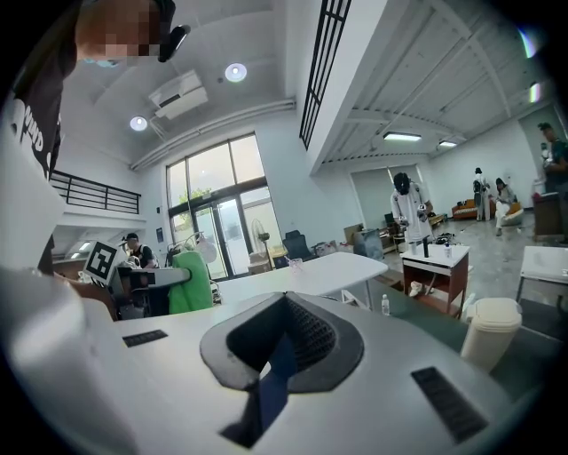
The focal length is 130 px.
Estimate how far from the lens pixel [317, 160] is.
272 cm.
How far does pixel [187, 127] lie from the point of view of this shot?
298 cm.
Find the distance between pixel [276, 161] and the camera.
358 cm.
How far away does pixel [396, 138] sit from the point where this was shot?
192 cm.
